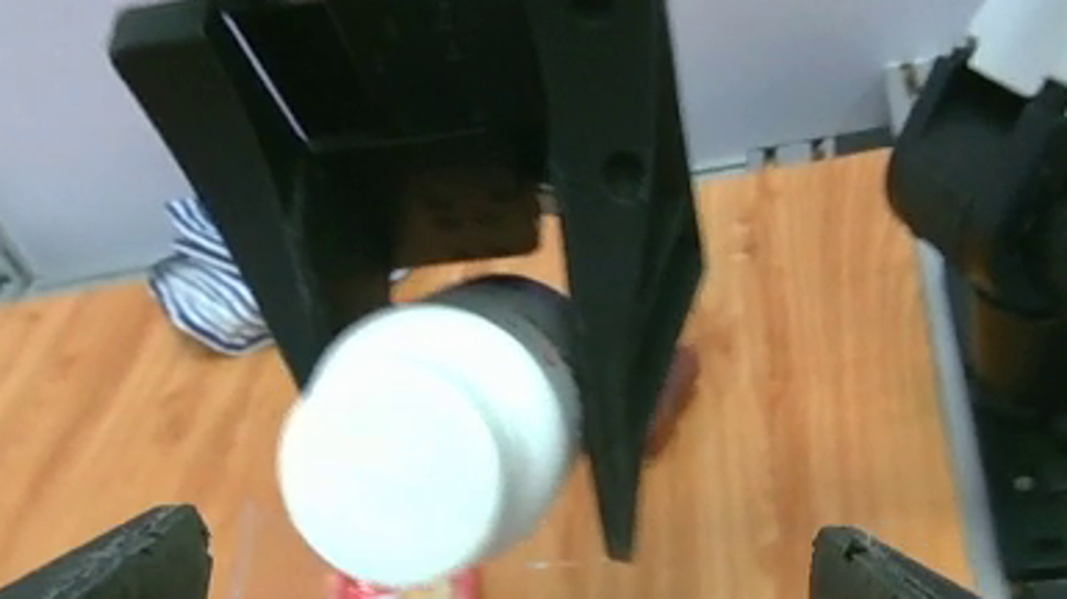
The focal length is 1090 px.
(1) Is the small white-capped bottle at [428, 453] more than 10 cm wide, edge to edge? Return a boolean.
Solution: False
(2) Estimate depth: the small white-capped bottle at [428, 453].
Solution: Roughly 6.9 in
